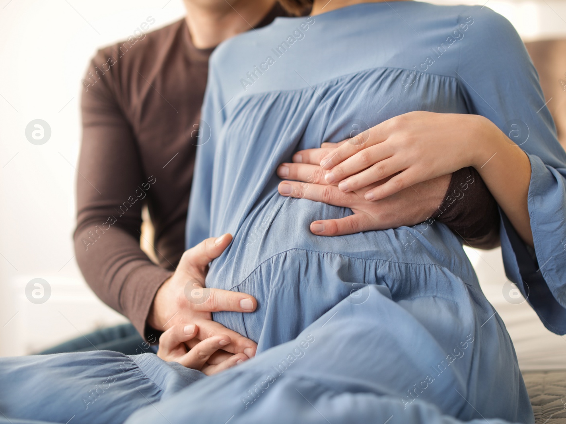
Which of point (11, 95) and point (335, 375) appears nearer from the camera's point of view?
point (335, 375)

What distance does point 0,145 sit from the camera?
1973 millimetres

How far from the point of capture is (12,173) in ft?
6.71

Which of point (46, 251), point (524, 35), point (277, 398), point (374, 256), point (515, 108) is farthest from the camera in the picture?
point (46, 251)

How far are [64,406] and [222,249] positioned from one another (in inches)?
11.6

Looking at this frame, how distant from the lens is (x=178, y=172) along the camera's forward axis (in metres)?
1.09

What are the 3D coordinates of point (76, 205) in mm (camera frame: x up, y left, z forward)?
(15, 495, 1012)

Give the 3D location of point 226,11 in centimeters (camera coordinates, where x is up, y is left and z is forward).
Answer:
(52, 15, 111)

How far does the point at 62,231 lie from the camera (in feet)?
6.90

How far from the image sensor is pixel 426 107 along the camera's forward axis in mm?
632

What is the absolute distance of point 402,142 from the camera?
0.56m

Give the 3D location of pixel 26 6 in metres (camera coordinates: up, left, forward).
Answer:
(0.94, 1.17, 1.93)

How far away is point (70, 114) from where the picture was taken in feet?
6.64

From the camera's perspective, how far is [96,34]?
2011 mm

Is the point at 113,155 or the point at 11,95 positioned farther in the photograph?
the point at 11,95

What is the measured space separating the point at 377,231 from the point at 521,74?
333 millimetres

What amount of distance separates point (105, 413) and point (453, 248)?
47 cm

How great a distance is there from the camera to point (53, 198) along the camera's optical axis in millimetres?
2073

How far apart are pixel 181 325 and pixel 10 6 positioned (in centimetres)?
203

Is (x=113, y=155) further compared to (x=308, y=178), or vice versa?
(x=113, y=155)

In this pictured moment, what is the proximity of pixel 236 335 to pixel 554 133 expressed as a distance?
583 mm

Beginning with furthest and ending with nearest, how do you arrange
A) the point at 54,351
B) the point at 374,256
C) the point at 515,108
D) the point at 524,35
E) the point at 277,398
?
the point at 524,35 → the point at 54,351 → the point at 515,108 → the point at 374,256 → the point at 277,398

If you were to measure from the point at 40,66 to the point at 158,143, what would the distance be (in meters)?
1.32
